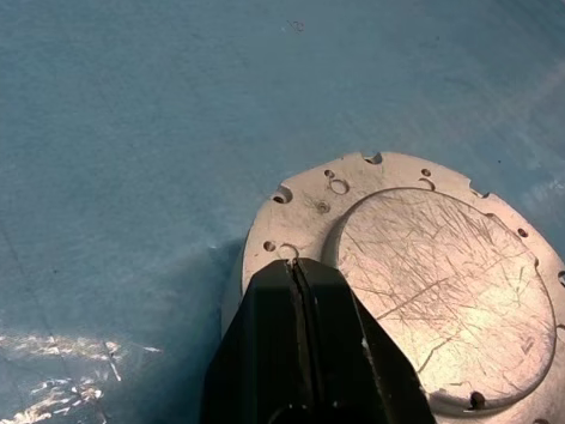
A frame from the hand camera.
front-most of the point at x=415, y=400, the point at x=419, y=226: point at x=415, y=400
nearer of the point at x=374, y=228 and the point at x=526, y=12: point at x=374, y=228
range delta the point at x=151, y=67 minus the point at x=24, y=369 (inches): 2.8
